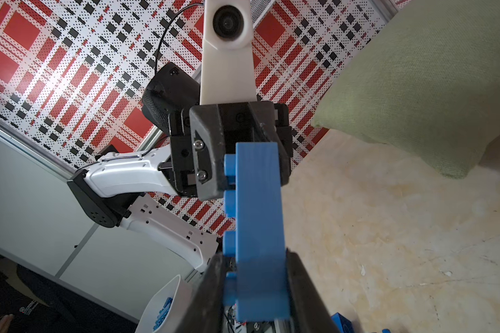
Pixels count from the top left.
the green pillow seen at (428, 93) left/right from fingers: Right: 24 centimeters
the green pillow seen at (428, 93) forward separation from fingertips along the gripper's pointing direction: 25 centimeters
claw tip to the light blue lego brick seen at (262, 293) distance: 1 centimeter
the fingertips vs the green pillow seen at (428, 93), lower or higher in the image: Lower
